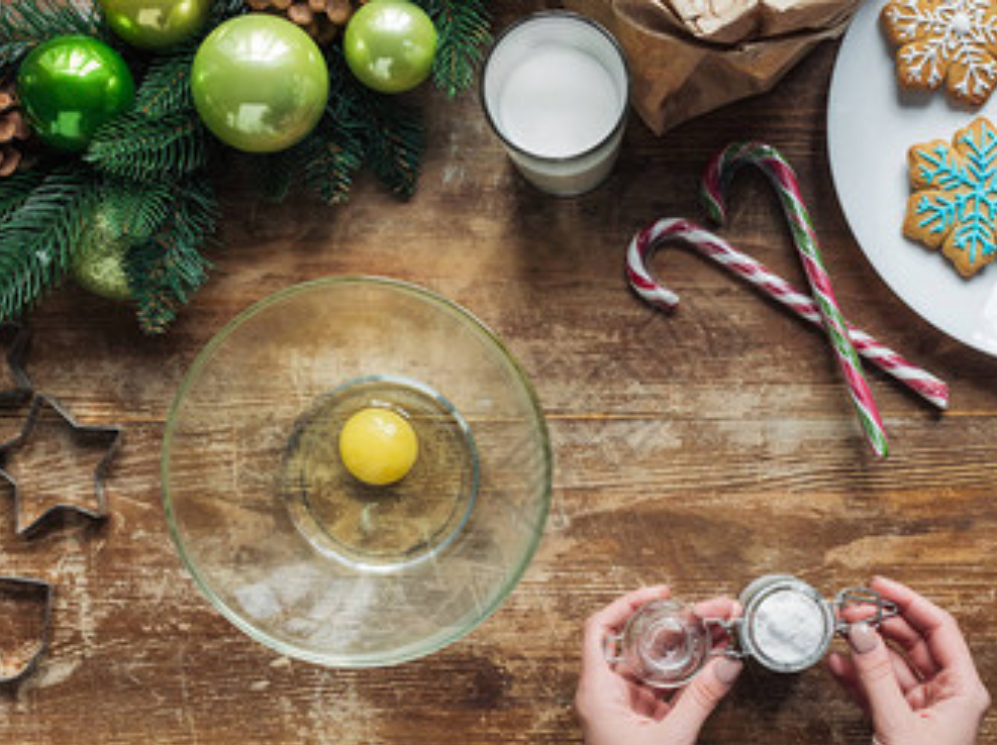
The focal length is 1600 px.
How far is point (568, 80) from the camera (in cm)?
79.9
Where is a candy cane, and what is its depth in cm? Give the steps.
Pixel: (807, 258)
Opposite edges: (737, 143), (886, 452)
Size in the image = sqrt((886 - 737)^2 + (452 - 143)^2) = 343 px
Physical size: about 17.6 cm
Distance from the camera = focal length * physical size / size in the image = 1600 * 17.6 / 343 = 82.1 cm
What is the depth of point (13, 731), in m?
0.858
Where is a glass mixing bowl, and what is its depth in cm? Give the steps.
Pixel: (331, 519)
Opposite edges: (216, 337), (492, 610)
Size in the image = sqrt((492 - 216)^2 + (610 - 337)^2) = 388 px
Physical size: about 19.8 cm
Distance from the camera = focal length * physical size / size in the image = 1600 * 19.8 / 388 = 81.6 cm
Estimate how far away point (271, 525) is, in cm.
82.3
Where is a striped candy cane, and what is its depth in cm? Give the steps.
Pixel: (768, 289)
Opposite edges: (634, 237), (946, 386)
Size in the image = sqrt((946 - 634)^2 + (386 - 237)^2) = 346 px
Physical size: about 17.9 cm
Distance from the camera = focal length * physical size / size in the image = 1600 * 17.9 / 346 = 82.8 cm
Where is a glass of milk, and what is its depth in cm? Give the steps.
Pixel: (559, 101)
Opposite edges: (543, 13), (574, 195)
Size in the image = sqrt((574 - 543)^2 + (195 - 13)^2) = 185 px
Physical size: about 9.2 cm
Distance from the camera = focal length * physical size / size in the image = 1600 * 9.2 / 185 = 79.6 cm
